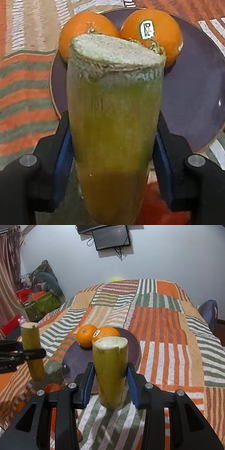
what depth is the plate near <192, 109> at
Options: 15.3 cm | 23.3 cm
23.3 cm
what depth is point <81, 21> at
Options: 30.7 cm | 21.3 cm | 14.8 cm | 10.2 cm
21.3 cm
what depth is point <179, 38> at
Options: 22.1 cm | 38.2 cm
22.1 cm
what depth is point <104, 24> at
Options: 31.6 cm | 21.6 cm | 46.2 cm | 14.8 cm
21.6 cm
